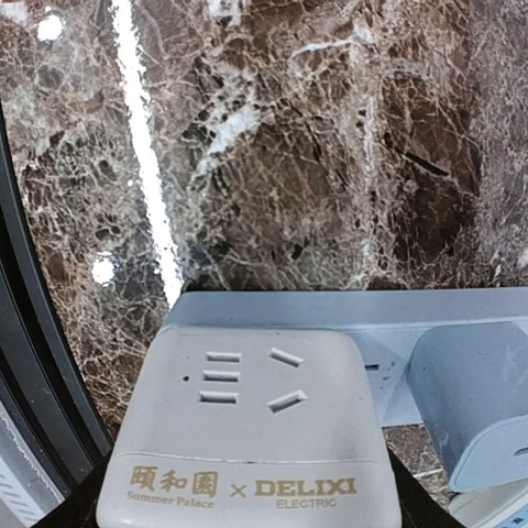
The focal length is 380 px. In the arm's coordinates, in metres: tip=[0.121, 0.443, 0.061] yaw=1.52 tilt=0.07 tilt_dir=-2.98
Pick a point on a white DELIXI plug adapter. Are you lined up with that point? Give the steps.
White DELIXI plug adapter: at (248, 424)
Going straight down, the gripper lands at: (251, 354)
Offset right in the picture ≈ 0.001 m
Offset up in the picture ≈ 0.027 m (measured parallel to the ground, though from here the point appears below the landing spot)
Picture right, in the arm's axes = (cos(yaw), sin(yaw)) = (cos(1.52), sin(1.52)) = (0.051, 0.999)
Picture up, in the arm's axes = (-sin(yaw), cos(yaw)) = (-0.999, 0.051)
Move = offset right × picture right + offset up × picture up = 0.001 × (0.051, 0.999) + 0.027 × (-0.999, 0.051) = (-0.027, 0.002) m
Goal = tip + move = (0.121, 0.443) + (-0.027, 0.002) = (0.094, 0.445) m
Distance to move = √((-0.027)² + 0.002²) = 0.027 m
Lined up (within 0.02 m)? 0.027 ≥ 0.02, so no
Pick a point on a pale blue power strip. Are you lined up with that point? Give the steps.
Pale blue power strip: at (347, 319)
Going straight down, the gripper lands at: (251, 354)
Offset right in the picture ≈ 0.029 m
Offset up in the picture ≈ 0.029 m
Picture right, in the arm's axes = (cos(yaw), sin(yaw)) = (cos(1.52), sin(1.52)) = (0.051, 0.999)
Picture up, in the arm's axes = (-sin(yaw), cos(yaw)) = (-0.999, 0.051)
Move = offset right × picture right + offset up × picture up = 0.029 × (0.051, 0.999) + 0.029 × (-0.999, 0.051) = (-0.027, 0.030) m
Goal = tip + move = (0.121, 0.443) + (-0.027, 0.030) = (0.094, 0.473) m
Distance to move = √((-0.027)² + 0.030²) = 0.040 m
Lined up (within 0.02 m)? 0.040 ≥ 0.02, so no
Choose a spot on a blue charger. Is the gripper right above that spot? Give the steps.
Blue charger: at (495, 402)
Going straight down, the gripper lands at: (251, 354)
Offset right in the picture ≈ 0.056 m
Offset up in the picture ≈ 0.028 m (measured parallel to the ground, though from here the point appears below the landing spot)
Picture right, in the arm's axes = (cos(yaw), sin(yaw)) = (cos(1.52), sin(1.52)) = (0.051, 0.999)
Picture up, in the arm's axes = (-sin(yaw), cos(yaw)) = (-0.999, 0.051)
Move = offset right × picture right + offset up × picture up = 0.056 × (0.051, 0.999) + 0.028 × (-0.999, 0.051) = (-0.025, 0.057) m
Goal = tip + move = (0.121, 0.443) + (-0.025, 0.057) = (0.096, 0.500) m
Distance to move = √((-0.025)² + 0.057²) = 0.062 m
Lined up (within 0.02 m)? 0.062 ≥ 0.02, so no
